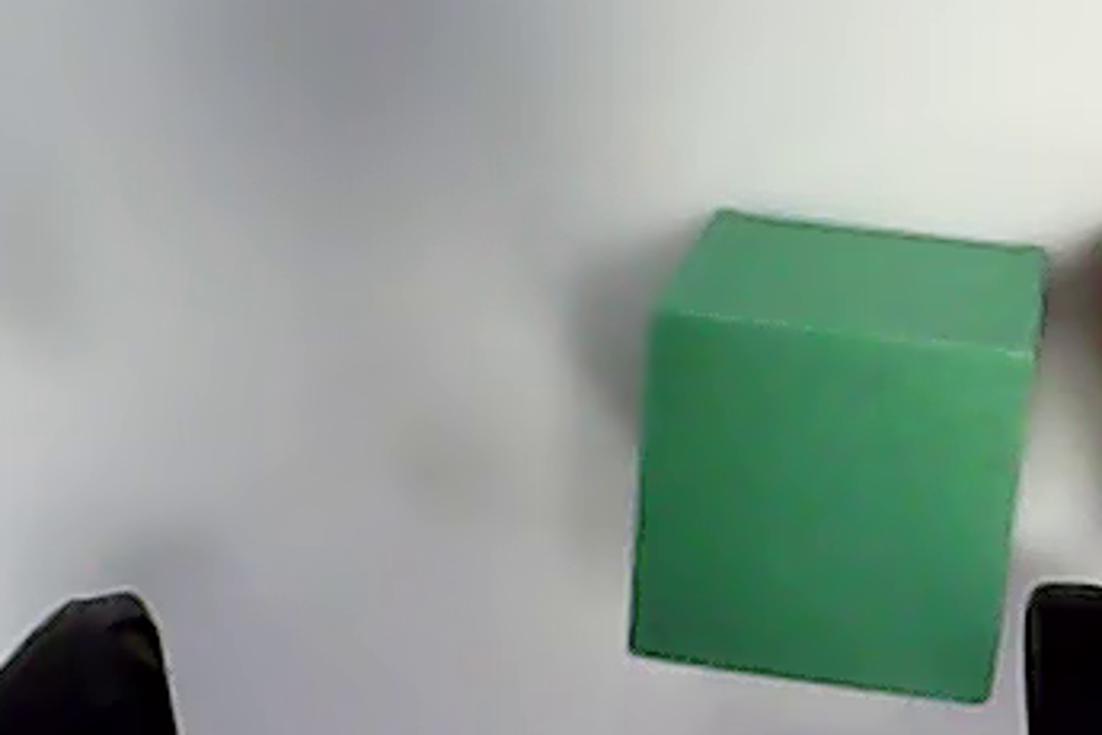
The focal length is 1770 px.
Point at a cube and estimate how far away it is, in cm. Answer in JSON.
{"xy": [841, 372], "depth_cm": 8.9}
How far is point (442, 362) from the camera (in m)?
0.11
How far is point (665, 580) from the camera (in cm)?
9.3
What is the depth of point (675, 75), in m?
0.10
